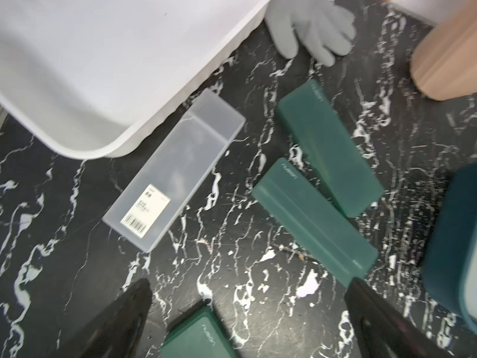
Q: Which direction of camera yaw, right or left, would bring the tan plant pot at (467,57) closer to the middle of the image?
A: Right.
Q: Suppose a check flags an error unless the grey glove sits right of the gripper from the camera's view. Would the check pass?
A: Yes.
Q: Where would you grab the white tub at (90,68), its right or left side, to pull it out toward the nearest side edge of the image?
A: Left.
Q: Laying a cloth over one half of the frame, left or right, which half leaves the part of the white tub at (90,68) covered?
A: Left.
